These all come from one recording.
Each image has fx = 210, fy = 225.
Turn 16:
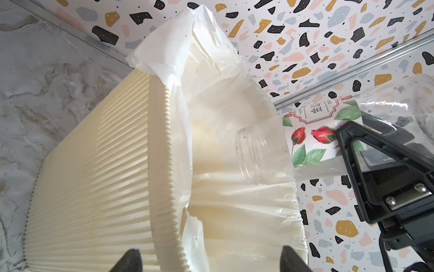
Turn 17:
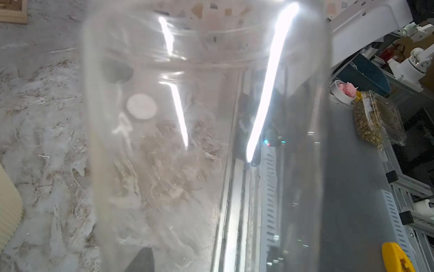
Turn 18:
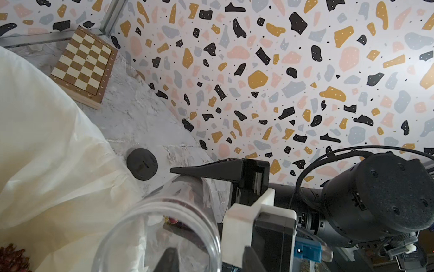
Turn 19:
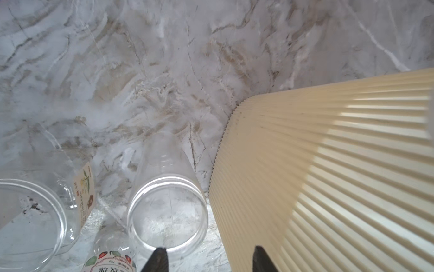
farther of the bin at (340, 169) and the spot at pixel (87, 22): spot at pixel (87, 22)
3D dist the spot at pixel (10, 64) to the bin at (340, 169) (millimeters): 339
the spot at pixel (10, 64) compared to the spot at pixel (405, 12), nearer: spot at pixel (10, 64)
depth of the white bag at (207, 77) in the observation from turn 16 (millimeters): 244
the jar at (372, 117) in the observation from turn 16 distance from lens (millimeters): 200
